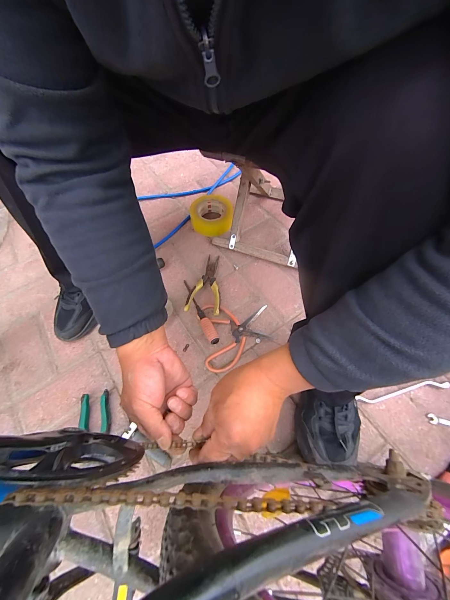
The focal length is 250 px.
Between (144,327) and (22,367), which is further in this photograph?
(22,367)

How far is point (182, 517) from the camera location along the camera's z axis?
21.2 cm

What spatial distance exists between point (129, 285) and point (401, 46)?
0.294 metres

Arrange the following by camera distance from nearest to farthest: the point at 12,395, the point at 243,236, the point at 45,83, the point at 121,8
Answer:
the point at 121,8
the point at 45,83
the point at 12,395
the point at 243,236

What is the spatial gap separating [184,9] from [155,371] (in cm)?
31.0

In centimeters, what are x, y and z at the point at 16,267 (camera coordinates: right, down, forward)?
(-60.8, -9.5, 72.2)

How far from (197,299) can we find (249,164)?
33.2cm

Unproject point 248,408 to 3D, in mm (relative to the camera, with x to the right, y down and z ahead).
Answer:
(25, 116, 266)

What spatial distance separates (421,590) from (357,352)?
224 mm

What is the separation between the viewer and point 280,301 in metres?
0.638

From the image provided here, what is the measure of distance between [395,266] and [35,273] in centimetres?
84.9

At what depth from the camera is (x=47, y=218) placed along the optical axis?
27.3 cm

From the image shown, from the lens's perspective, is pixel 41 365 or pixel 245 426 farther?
pixel 41 365

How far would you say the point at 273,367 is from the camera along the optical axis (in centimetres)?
27.3

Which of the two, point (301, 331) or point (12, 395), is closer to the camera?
point (301, 331)

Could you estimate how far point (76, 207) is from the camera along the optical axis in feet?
0.873

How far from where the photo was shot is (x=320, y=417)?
427mm

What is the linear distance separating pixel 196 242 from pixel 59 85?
53.9 cm

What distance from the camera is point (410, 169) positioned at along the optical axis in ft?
0.556

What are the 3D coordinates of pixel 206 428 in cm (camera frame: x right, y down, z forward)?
(-2.2, 15.4, 29.6)

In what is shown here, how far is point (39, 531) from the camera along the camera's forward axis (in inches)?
7.60

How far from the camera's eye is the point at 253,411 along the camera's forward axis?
0.870 ft

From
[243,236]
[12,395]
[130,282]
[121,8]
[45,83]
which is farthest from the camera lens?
[243,236]
